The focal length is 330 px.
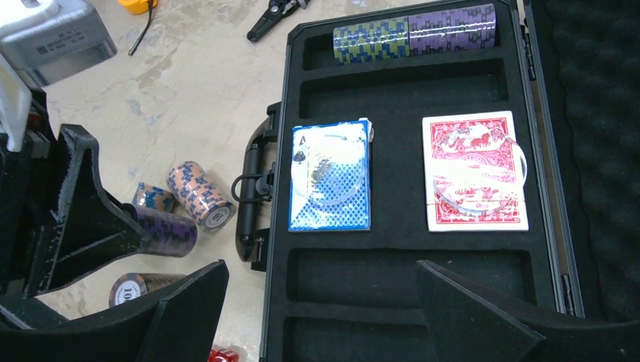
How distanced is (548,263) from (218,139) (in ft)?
1.105

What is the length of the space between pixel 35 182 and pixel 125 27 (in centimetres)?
42.8

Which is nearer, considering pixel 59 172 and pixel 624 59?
pixel 59 172

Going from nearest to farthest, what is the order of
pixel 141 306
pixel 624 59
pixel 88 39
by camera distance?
pixel 141 306, pixel 88 39, pixel 624 59

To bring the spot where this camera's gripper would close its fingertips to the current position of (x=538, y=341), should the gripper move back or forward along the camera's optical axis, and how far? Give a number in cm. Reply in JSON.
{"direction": "back", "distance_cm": 8.2}

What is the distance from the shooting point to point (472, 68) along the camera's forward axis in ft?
0.912

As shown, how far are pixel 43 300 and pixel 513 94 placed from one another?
1.769 ft

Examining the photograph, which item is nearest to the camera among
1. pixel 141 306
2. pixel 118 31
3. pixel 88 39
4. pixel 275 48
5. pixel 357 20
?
pixel 141 306

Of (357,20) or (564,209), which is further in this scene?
(357,20)

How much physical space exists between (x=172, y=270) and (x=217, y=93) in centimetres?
21.4

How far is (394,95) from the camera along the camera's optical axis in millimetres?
302

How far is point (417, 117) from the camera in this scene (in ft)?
0.876

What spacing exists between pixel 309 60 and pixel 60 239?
9.89 inches

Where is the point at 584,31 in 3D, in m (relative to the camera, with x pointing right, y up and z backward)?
(0.193, 0.115, -0.241)

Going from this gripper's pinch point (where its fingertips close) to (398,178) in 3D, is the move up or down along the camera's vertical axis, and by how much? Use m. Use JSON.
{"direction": "up", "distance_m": 0.041}

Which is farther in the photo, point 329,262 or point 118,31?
point 118,31

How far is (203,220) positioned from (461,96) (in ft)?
0.866

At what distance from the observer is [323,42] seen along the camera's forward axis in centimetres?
32.8

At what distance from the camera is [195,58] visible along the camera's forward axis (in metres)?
0.431

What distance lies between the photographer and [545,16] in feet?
0.865

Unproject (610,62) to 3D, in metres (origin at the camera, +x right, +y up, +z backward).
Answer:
(0.196, 0.085, -0.223)

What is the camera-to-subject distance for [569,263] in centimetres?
20.9

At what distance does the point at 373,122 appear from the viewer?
0.907 ft

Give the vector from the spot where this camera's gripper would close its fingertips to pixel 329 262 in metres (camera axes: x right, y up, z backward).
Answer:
(0.005, -0.029, -0.127)

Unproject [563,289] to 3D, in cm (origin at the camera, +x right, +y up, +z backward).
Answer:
(15.3, -6.7, -20.8)

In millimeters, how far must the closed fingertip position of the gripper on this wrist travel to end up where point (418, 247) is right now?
116

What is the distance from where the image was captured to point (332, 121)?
0.927 ft
